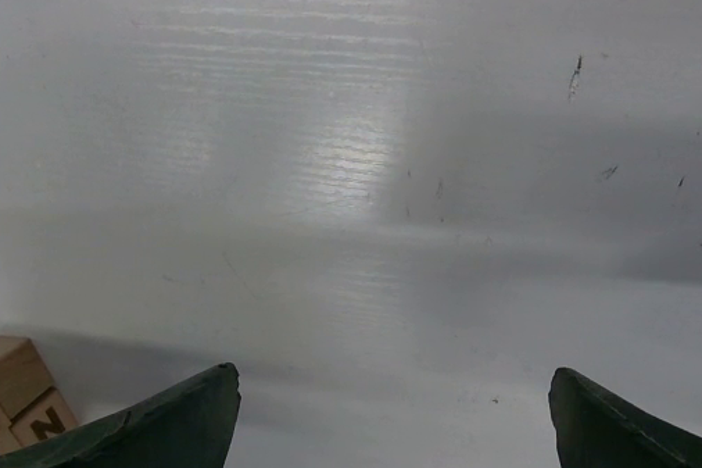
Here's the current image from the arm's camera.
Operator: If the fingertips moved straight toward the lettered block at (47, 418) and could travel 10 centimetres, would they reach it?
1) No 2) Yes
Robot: 1
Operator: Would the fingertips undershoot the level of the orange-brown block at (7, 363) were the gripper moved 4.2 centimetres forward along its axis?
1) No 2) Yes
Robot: 2
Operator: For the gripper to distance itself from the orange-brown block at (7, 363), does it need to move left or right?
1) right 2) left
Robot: 1
